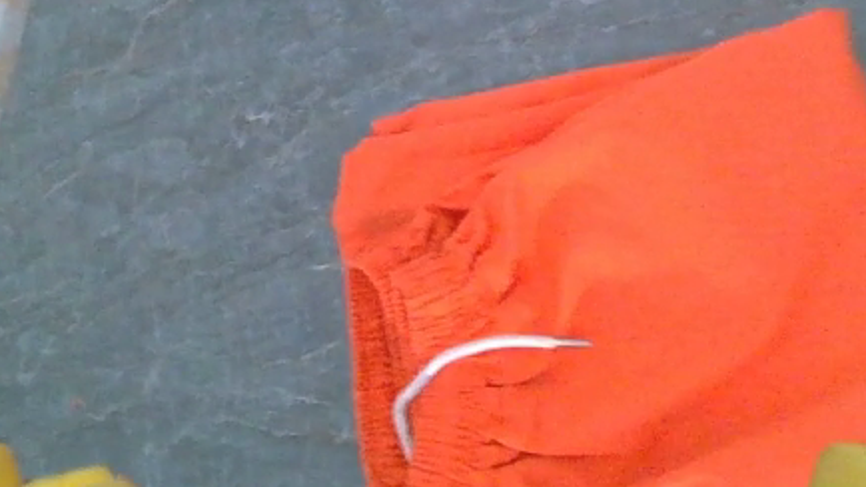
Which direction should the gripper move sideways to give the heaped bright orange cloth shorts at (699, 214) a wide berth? left
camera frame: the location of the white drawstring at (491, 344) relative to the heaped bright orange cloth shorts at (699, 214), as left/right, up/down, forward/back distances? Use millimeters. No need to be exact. 89 mm left / 60 mm down / 18 mm forward
